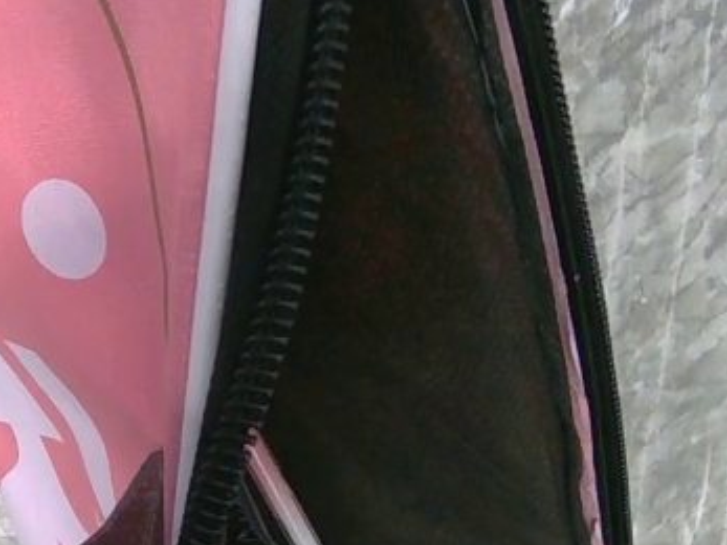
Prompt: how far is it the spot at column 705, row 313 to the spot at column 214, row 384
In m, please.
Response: 0.299

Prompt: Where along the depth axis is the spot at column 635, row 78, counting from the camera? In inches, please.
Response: 13.0

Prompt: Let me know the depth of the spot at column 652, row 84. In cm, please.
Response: 33.3

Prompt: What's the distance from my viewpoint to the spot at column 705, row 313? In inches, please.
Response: 14.1

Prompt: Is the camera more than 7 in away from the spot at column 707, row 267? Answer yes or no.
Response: yes

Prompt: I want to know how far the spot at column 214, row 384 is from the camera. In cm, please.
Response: 9.4

